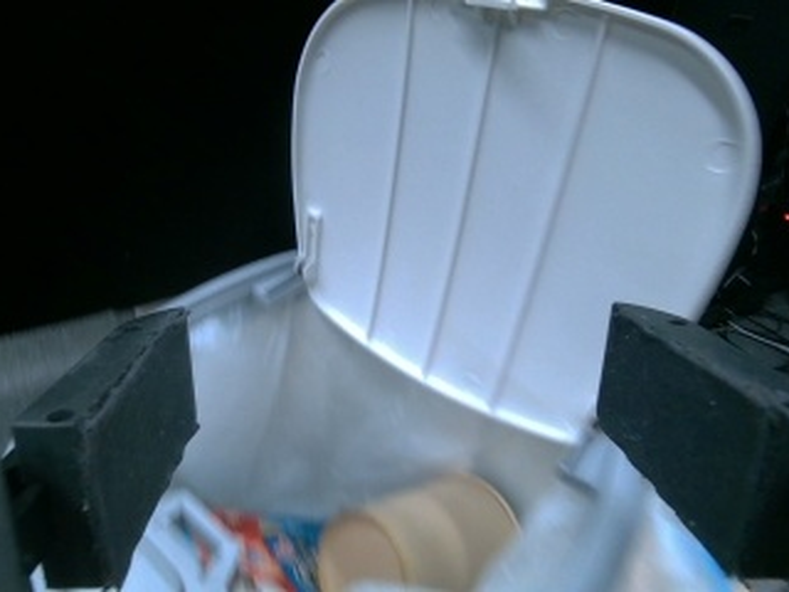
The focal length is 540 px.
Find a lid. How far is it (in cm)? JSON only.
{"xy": [528, 131], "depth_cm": 17.3}
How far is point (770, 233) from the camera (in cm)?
162.3
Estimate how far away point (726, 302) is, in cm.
163.7
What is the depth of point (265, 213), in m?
1.430
